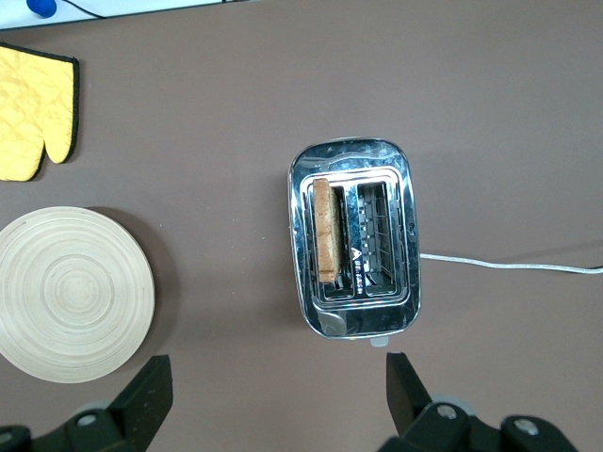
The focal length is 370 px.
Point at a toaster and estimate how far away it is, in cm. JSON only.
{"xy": [352, 217], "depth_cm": 44.3}
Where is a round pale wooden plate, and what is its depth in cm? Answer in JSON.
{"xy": [78, 291], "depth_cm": 63.4}
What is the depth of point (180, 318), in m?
0.645
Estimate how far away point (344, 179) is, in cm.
44.1
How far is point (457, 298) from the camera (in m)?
0.623
